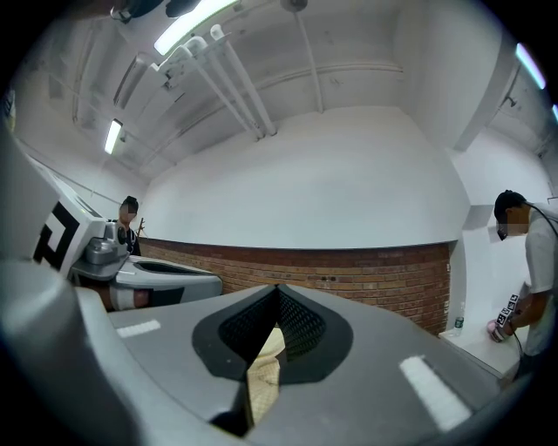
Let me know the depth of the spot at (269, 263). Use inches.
It's roughly 45.5 in from the lens.

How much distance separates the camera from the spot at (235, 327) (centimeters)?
6.2 cm from the camera.

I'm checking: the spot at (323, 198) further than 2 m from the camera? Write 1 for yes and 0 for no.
0

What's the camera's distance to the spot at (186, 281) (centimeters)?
Depth: 9.6 cm.

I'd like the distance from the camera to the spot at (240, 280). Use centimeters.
The camera is 120.5 cm from the spot at (240, 280).

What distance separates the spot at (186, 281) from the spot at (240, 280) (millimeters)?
Roughly 1271 mm.

